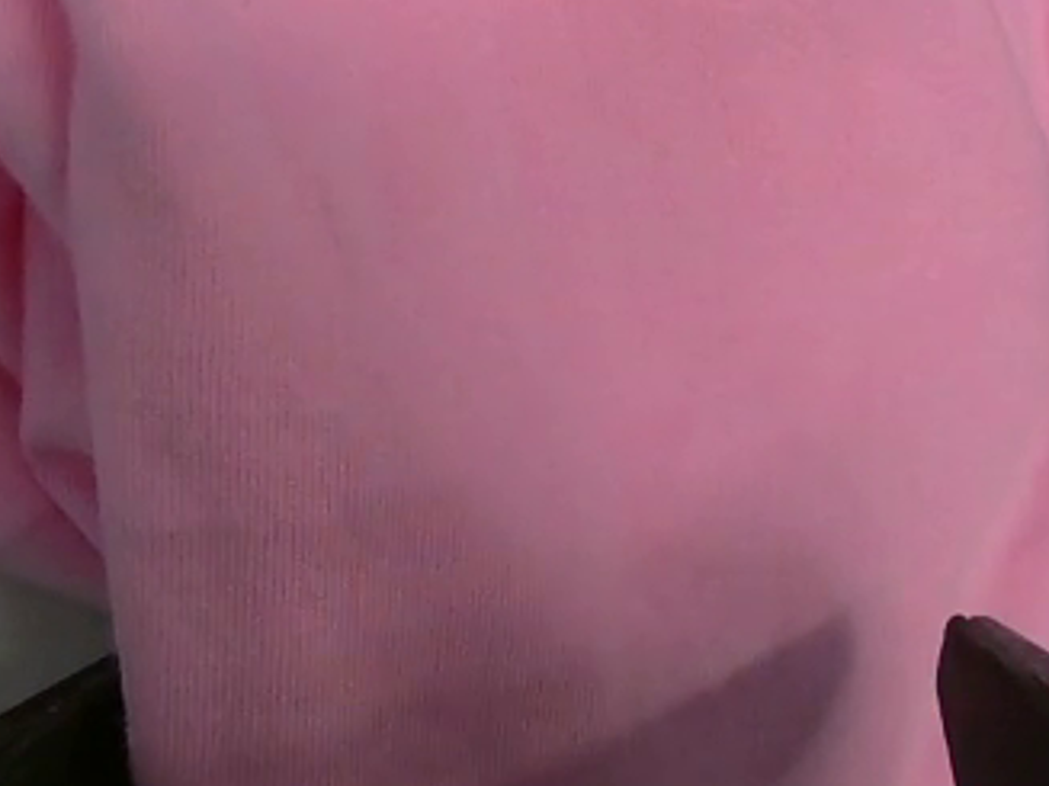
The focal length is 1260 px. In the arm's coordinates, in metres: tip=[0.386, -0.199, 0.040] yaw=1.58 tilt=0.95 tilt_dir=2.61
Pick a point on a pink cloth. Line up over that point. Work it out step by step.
Pink cloth: at (389, 165)
Going straight down, the gripper lands at: (574, 640)
Offset right in the image ≈ -0.028 m
Offset up in the image ≈ 0.052 m
Image right, in the arm's axes = (cos(yaw), sin(yaw)) = (cos(1.58), sin(1.58)) = (-0.009, 1.000)
Image up, in the arm's axes = (-sin(yaw), cos(yaw)) = (-1.000, -0.009)
Move = offset right × image right + offset up × image up = -0.028 × (-0.009, 1.000) + 0.052 × (-1.000, -0.009) = (-0.052, -0.028) m
Goal = tip + move = (0.386, -0.199) + (-0.052, -0.028) = (0.334, -0.227) m
Length of the move = √((-0.052)² + (-0.028)²) = 0.059 m
Lined up before moving (within 0.02 m)? 0.059 ≥ 0.02, so no
